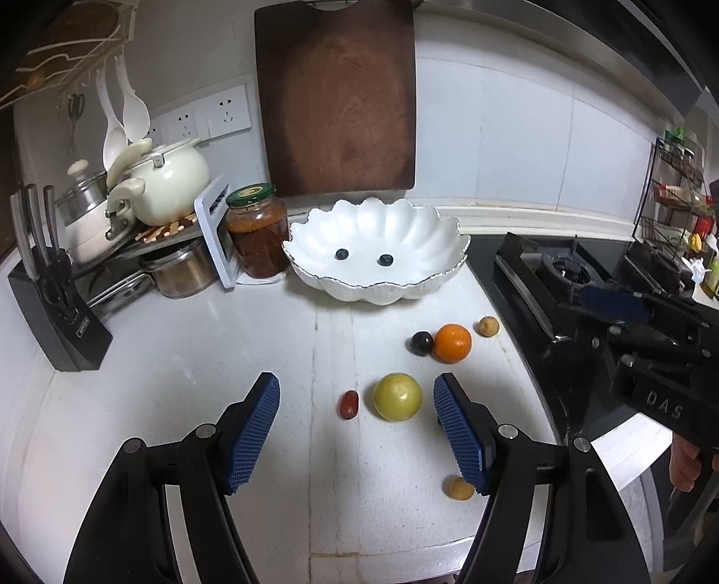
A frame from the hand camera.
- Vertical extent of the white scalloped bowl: 0.070 m.
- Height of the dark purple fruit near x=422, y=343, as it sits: 0.025 m.
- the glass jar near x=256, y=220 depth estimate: 0.381 m.
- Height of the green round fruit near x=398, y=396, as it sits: 0.044 m.
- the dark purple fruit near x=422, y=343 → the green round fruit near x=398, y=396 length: 0.087 m.
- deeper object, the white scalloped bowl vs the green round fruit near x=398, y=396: The white scalloped bowl.
